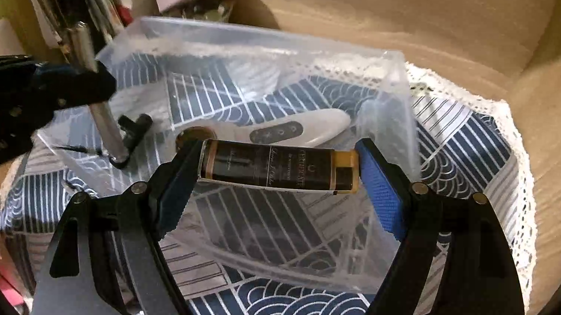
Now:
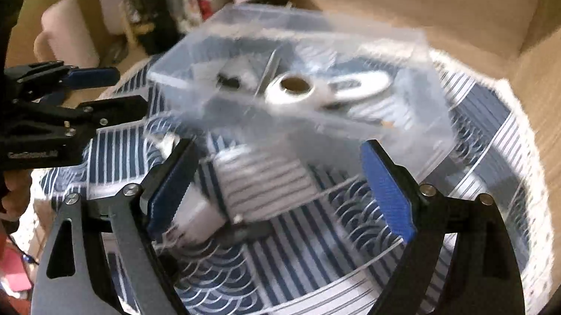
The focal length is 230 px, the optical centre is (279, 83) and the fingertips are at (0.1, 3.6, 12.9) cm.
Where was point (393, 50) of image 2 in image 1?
[360, 68]
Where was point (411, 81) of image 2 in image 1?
[380, 116]
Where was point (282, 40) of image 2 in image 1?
[210, 57]
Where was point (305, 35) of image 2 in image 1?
[239, 51]
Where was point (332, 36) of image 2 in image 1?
[275, 51]
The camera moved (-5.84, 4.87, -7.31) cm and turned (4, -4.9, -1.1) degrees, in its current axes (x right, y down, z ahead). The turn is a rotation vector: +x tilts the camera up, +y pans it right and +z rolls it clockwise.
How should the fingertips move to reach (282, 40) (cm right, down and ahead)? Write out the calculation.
In image 1: (210, 57)
Lens distortion: small
With the camera's turn undone = (210, 57) rotated by (-4, 4.9, 1.1) degrees = (232, 72)
Shift in x = 232 - 282 = -50 px
Pixels from centre = 232 - 279 = -47 px
Depth = (focal length * move right - pixels from centre * move ahead) / shift = (230 * (-5.84) - (-47) * (-7.31)) / (-50) = (-1343.2 - 343.57) / (-50) = -1686.77 / (-50) = 33.7 cm
Right of the camera = (x - centre x) * depth / focal length = (282 - 279) * 33.7 / 230 = 0.4 cm
Down from the camera = (y - centre y) * depth / focal length = (40 - 83) * 33.7 / 230 = -6.3 cm
Offset = (right, down, depth) - fingertips = (0.4, -6.3, 33.7) - (0.1, 3.6, 12.9) = (0.3, -9.9, 20.8) cm
If I closed now, would that point be between the fingertips? no
